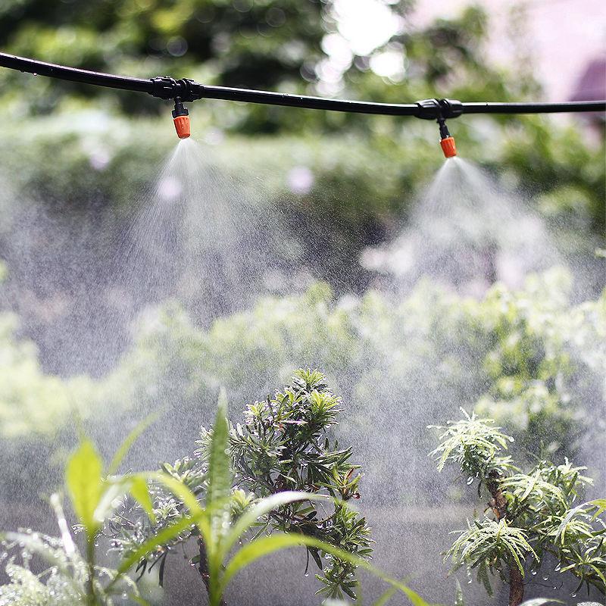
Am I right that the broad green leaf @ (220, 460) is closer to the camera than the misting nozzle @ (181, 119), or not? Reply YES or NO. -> YES
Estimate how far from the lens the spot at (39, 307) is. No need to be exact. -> About 0.92 m
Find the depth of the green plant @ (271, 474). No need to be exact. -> About 0.80 m
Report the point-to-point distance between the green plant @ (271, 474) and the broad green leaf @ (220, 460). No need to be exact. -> About 0.16 m
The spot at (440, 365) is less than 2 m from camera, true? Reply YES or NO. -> YES
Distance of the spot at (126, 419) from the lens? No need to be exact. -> About 0.84 m
